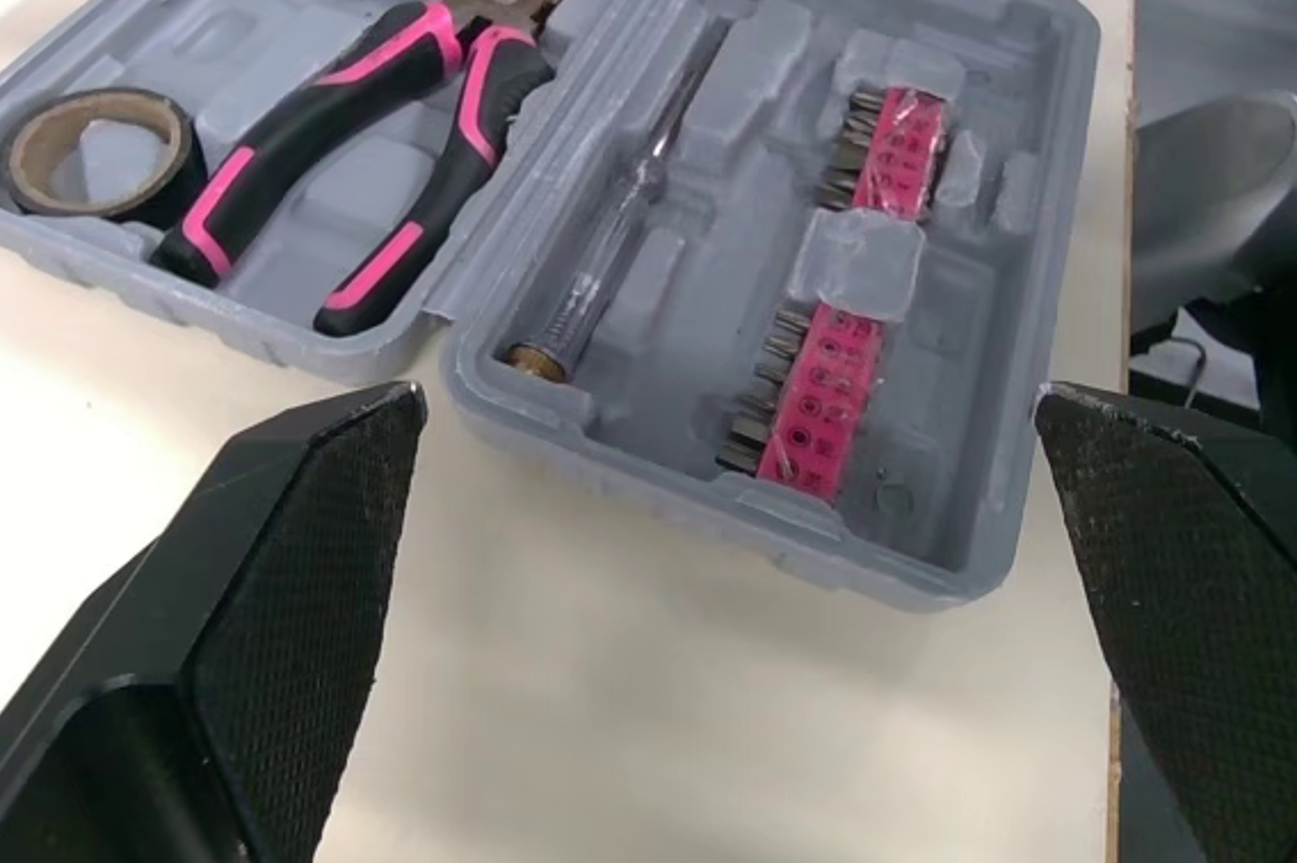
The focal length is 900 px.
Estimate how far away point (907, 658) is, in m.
0.173
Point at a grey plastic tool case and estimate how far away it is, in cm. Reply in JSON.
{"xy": [229, 3], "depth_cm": 24.3}
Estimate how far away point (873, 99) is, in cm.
24.3
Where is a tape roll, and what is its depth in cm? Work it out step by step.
Position in the image: (42, 140)
Endpoints: (6, 143), (203, 163)
Size in the image = √((203 − 6)² + (163 − 143)²) = 198 px
True size ≈ 4.5 cm
Distance from the camera = focal length × true size / size in the image = 900 × 4.5 / 198 = 20.5 cm
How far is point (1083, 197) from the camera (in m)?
0.250
